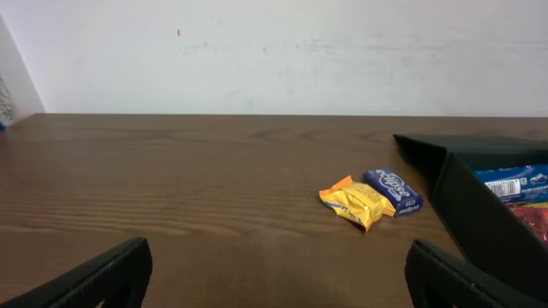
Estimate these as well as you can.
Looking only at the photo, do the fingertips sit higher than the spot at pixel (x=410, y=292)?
Yes.
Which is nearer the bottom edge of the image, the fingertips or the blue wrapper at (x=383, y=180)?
The fingertips are nearer the bottom of the image than the blue wrapper at (x=383, y=180).
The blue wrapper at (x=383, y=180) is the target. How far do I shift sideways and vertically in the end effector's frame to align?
The sideways and vertical offset from the gripper's axis to the blue wrapper at (x=383, y=180) is 14.2 cm right and 12.0 cm down.
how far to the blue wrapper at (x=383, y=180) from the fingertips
Measured from the fingertips, the blue wrapper at (x=383, y=180) is 30.7 cm away.
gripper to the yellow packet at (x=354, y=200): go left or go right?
With the gripper as reference, the yellow packet at (x=354, y=200) sits to the right.
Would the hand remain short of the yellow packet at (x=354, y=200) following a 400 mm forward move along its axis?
No.
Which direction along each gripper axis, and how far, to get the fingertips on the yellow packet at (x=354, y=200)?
The hand-frame displacement from the fingertips to the yellow packet at (x=354, y=200) is 9.4 cm right, 12.3 cm down and 20.3 cm forward.
